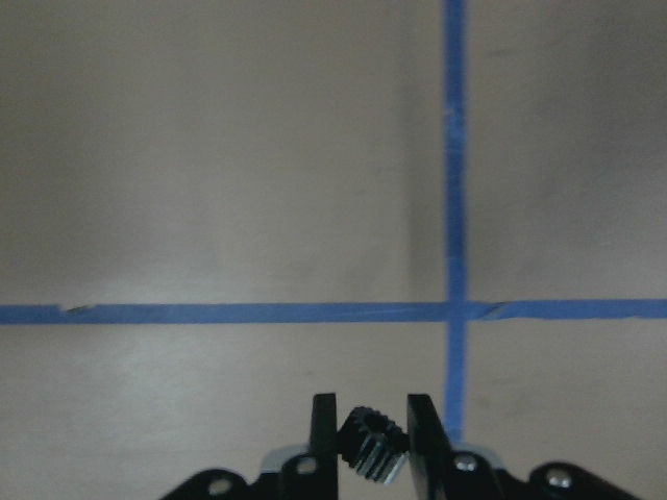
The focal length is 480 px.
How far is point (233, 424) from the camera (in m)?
0.238
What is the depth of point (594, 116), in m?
0.215
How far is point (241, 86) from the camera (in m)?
0.211
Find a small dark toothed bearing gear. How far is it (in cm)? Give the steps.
Location: (373, 445)
Opposite edges: (356, 470), (388, 419)
Span in pixels = √((388 - 356)² + (470 - 419)²) = 60 px
Physical span ≈ 1.7 cm
Distance = focal length · physical span / span in pixels = 480 · 1.7 / 60 = 13.6 cm
